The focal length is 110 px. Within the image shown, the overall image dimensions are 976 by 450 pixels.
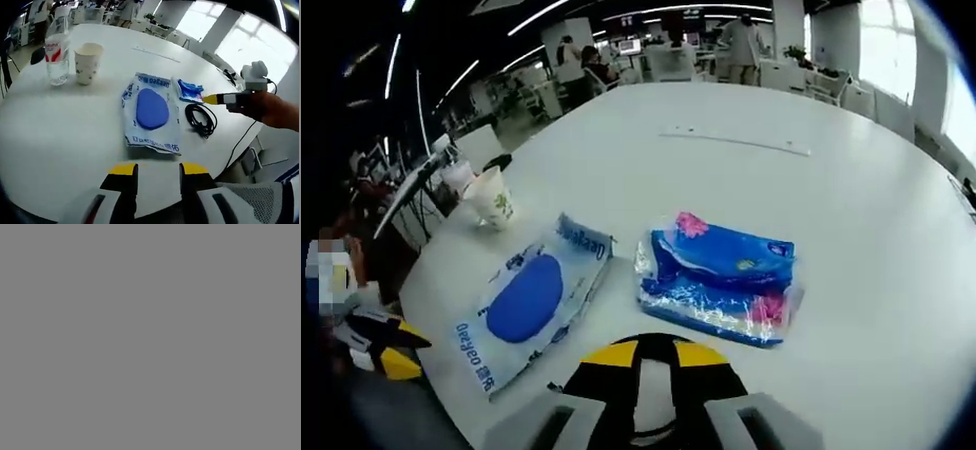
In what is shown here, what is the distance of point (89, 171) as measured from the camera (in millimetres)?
125

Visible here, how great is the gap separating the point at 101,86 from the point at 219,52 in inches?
128.19

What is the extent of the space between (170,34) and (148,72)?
3.360 meters

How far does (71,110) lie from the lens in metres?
0.169

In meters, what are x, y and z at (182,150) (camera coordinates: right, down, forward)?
(0.066, 0.079, 0.209)

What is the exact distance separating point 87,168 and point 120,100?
149mm

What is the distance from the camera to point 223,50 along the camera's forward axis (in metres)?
2.149

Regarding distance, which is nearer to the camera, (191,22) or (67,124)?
(67,124)

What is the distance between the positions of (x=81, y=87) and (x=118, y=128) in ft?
0.431

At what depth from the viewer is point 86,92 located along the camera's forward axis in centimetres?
20.8

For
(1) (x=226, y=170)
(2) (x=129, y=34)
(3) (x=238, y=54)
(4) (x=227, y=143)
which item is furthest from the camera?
(3) (x=238, y=54)

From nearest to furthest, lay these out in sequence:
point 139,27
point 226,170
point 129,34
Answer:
point 226,170, point 129,34, point 139,27

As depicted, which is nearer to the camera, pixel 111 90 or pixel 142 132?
pixel 142 132

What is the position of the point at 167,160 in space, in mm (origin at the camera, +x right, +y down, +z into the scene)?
(31, 87, 183)

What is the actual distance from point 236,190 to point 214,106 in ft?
1.174

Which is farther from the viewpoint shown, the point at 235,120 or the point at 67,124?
the point at 235,120

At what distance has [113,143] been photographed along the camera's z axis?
169 mm

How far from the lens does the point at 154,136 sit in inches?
7.83

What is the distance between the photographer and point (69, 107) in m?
0.172

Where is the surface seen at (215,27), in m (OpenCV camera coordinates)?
(1.885, -2.574, 2.138)

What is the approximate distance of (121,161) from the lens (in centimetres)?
15.4

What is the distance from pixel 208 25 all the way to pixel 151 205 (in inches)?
163.27

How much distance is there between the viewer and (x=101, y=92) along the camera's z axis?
0.738 ft
